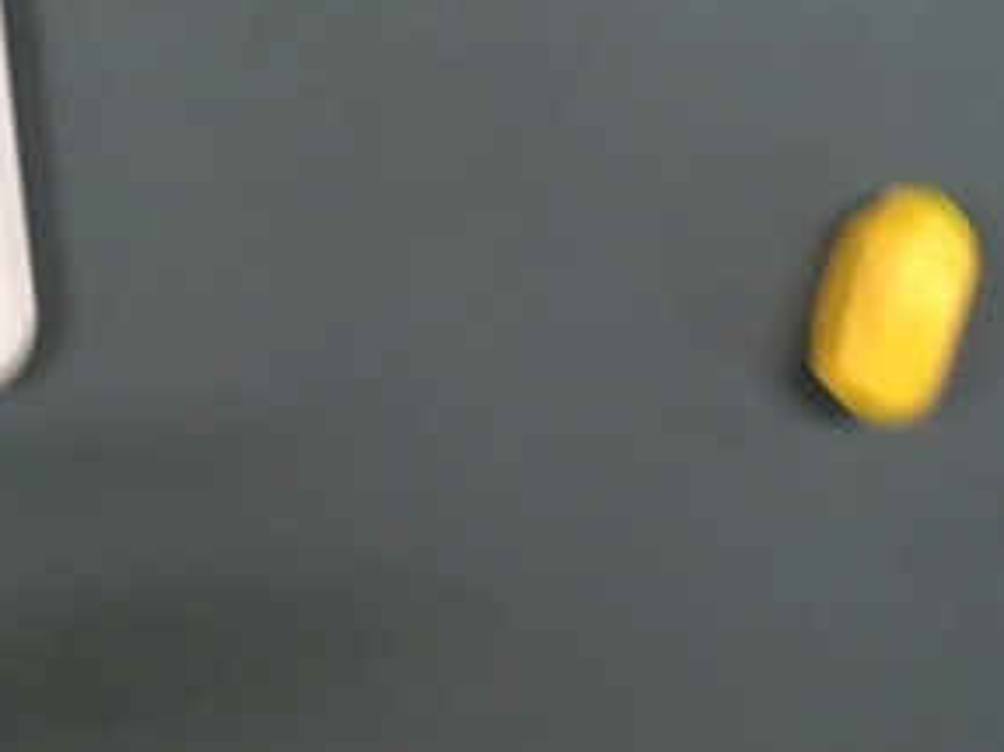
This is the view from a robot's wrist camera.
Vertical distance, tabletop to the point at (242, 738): 0.000 m
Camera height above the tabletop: 0.483 m
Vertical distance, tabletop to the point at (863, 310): 0.035 m
